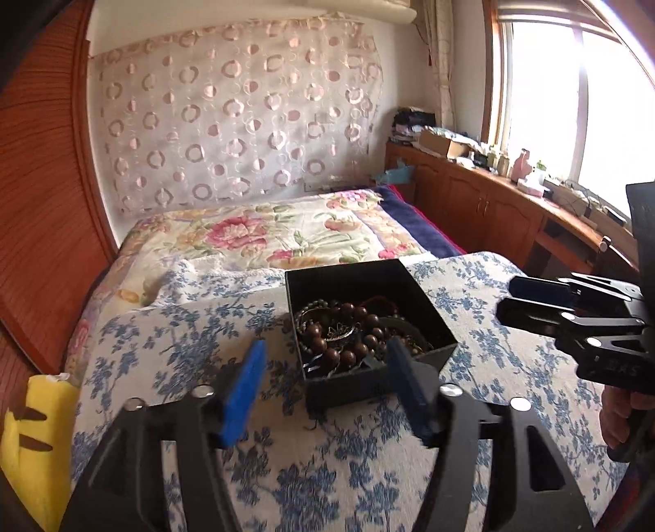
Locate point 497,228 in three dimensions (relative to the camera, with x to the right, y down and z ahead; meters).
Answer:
(0.980, -0.287, 1.194)

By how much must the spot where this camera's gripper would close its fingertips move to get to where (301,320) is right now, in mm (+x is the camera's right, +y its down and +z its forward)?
(-26, 8, 125)

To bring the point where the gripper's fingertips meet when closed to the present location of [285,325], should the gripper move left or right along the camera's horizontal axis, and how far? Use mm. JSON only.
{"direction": "left", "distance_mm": 46}

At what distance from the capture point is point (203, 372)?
21.6 centimetres

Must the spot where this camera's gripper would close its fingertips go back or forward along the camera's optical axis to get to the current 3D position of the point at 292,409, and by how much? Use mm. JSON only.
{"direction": "forward", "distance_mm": 64}

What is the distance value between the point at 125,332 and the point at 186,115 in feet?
5.982

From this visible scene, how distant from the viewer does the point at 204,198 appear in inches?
69.46

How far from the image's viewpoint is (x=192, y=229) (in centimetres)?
105.4

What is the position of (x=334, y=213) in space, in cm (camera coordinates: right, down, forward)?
(3.4, -31.5, 118.8)

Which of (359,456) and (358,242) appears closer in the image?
(359,456)

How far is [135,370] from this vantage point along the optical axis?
0.672 feet

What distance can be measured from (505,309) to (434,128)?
1.919 metres

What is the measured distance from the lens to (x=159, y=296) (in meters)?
0.595

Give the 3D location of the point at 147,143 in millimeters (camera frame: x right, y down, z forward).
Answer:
(-1338, -1010, 1321)

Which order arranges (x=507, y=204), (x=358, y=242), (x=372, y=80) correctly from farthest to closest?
(x=372, y=80) → (x=507, y=204) → (x=358, y=242)

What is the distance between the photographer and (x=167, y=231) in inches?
39.40

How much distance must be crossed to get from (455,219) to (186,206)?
2008mm

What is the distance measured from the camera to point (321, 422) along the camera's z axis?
186 mm

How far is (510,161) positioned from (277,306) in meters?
1.725

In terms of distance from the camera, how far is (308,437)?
0.572 feet

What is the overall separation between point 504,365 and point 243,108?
200.2 centimetres

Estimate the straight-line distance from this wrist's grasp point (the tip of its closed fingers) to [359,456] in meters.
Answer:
0.113

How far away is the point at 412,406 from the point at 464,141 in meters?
1.865

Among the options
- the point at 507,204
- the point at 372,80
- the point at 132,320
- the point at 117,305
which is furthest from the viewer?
the point at 372,80

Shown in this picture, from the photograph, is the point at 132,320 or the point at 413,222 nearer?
the point at 132,320

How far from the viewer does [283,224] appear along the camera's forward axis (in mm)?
1101

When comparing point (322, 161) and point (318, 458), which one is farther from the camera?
point (322, 161)
